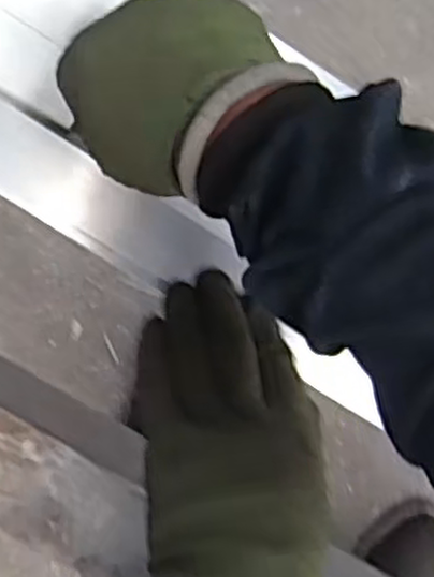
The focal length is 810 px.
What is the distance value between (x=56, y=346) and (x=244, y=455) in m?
0.648

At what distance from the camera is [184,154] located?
1.072 feet

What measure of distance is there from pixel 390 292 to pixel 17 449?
1.163 feet

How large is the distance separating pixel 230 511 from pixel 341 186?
0.674ft

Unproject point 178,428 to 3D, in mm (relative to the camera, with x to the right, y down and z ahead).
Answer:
(-21, 70, 437)

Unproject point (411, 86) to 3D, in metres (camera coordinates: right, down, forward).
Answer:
(0.238, -0.249, 0.992)

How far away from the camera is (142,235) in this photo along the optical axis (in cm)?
47.8

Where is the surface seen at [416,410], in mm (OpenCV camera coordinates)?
(65, 38, 285)

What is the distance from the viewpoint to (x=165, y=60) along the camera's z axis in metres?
0.334

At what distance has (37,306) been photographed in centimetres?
101.8

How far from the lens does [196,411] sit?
1.426 feet

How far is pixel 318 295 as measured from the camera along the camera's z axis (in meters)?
0.296

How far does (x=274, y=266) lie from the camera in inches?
11.86

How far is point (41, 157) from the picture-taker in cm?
46.9

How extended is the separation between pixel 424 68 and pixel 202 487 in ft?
2.353

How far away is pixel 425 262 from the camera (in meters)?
0.280
